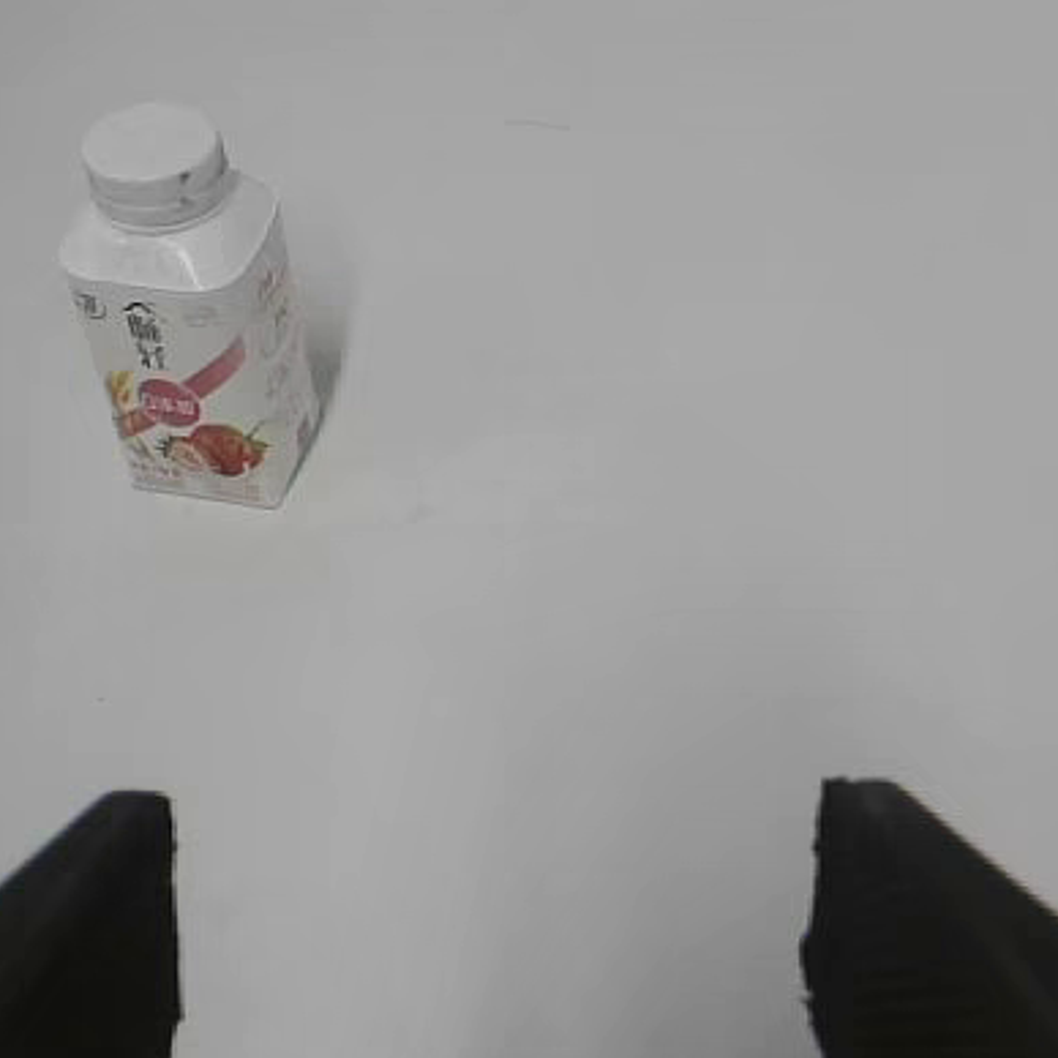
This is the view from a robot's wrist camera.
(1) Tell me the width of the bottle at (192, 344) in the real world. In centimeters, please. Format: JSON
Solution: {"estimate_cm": 6.4}
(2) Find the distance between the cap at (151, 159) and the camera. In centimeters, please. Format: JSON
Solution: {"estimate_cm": 36.7}
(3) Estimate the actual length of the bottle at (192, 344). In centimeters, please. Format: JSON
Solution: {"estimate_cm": 13.1}
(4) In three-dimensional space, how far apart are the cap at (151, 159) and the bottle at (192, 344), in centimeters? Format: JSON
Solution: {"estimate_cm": 5.4}
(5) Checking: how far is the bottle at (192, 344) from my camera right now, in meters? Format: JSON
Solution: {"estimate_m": 0.396}
